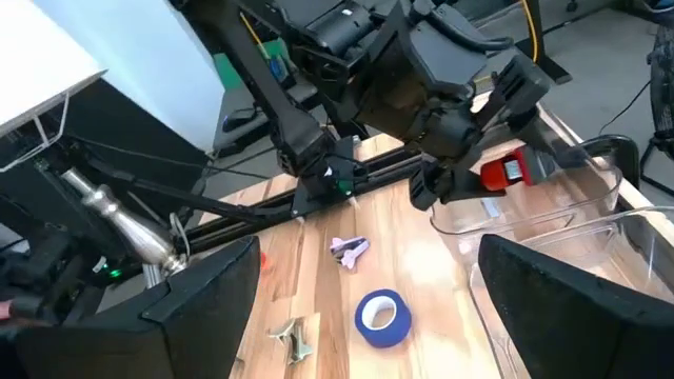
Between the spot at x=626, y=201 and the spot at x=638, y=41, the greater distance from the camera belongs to the spot at x=638, y=41.
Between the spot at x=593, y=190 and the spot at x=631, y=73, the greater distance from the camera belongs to the spot at x=631, y=73.
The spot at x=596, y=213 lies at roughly 15.1 inches from the camera.
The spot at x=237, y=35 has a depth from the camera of 17.9 inches.
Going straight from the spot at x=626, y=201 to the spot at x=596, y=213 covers 1.2 inches.
